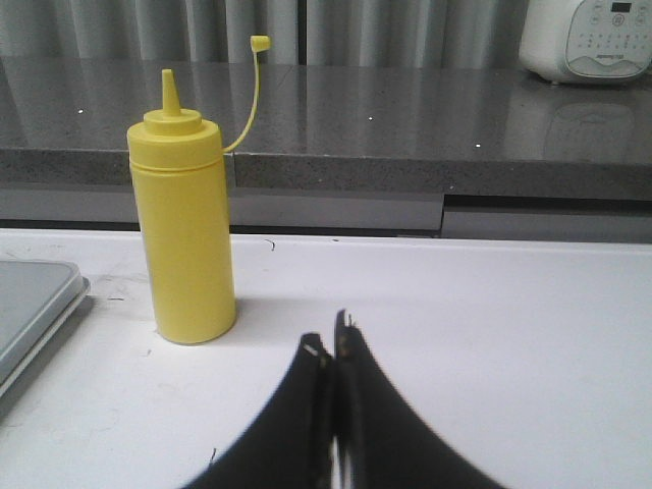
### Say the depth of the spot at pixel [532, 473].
The distance between the lens and the spot at pixel [532, 473] is 0.292 m.

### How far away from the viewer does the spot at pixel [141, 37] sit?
From the lens, the spot at pixel [141, 37] is about 1.054 m away.

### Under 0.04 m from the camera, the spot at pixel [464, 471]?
Nope

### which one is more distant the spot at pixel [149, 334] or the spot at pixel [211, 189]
Of the spot at pixel [149, 334] and the spot at pixel [211, 189], the one farther from the camera is the spot at pixel [149, 334].

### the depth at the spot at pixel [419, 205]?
Along the camera's viewing axis, the spot at pixel [419, 205] is 0.546 m out.

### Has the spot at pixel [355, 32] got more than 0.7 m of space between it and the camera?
Yep

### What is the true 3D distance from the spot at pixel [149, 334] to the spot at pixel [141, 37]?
The straight-line distance between the spot at pixel [149, 334] and the spot at pixel [141, 37] is 0.851 m.

